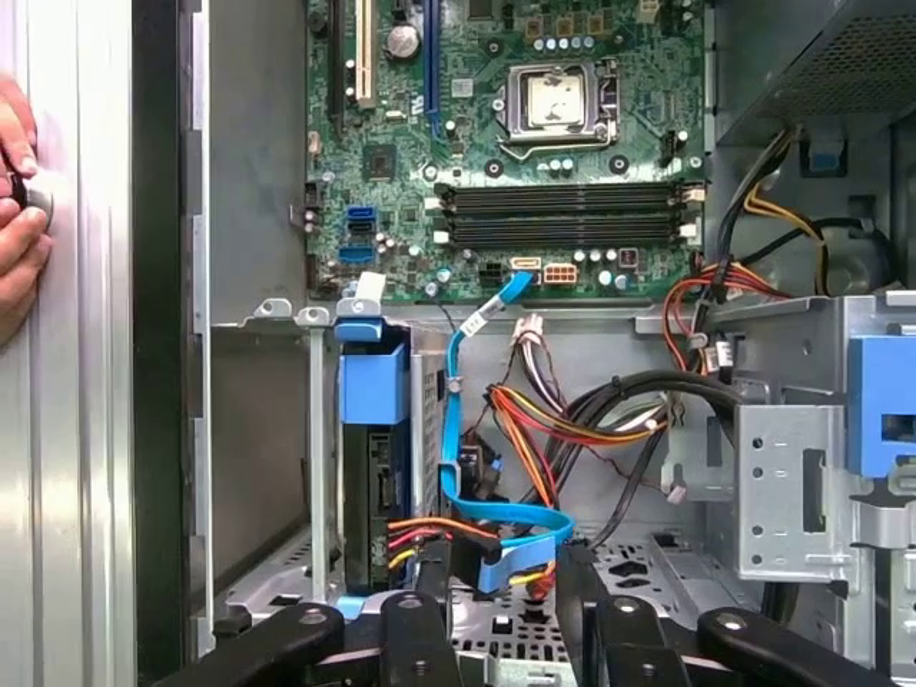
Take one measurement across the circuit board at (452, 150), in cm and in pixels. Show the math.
Physical size ≈ 24.6 cm
Edges: (308, 150), (703, 150)
Size in pixels = 703 - 308 = 395 px
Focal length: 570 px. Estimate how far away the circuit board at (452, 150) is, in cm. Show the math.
Depth = focal length · physical size / size in pixels = 570 · 24.6 / 395 = 35.5 cm
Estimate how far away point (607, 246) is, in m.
0.343
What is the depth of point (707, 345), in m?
0.312
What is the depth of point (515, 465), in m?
0.366
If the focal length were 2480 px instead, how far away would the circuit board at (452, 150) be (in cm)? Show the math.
Depth = focal length · physical size / size in pixels = 2480 · 24.6 / 395 = 154.5 cm
